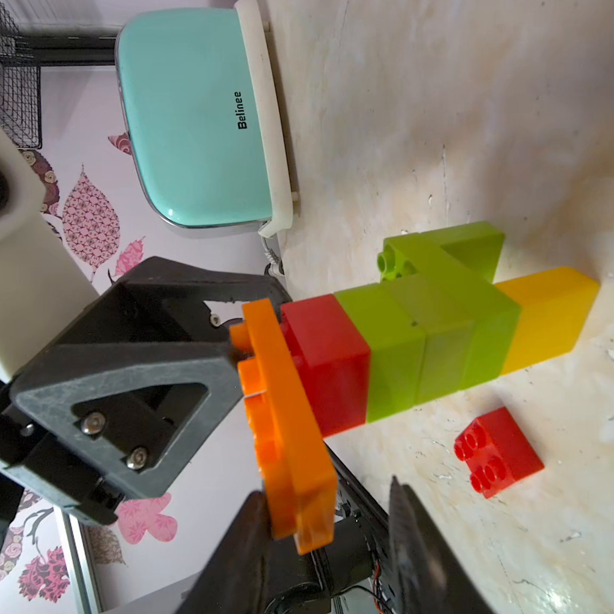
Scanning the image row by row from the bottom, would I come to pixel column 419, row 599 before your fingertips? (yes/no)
Yes.
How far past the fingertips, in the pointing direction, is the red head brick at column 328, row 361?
Approx. 2.5 centimetres.
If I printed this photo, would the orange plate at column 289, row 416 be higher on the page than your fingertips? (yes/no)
Yes.
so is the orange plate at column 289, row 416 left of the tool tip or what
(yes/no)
Yes
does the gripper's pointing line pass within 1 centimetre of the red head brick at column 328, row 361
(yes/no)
No
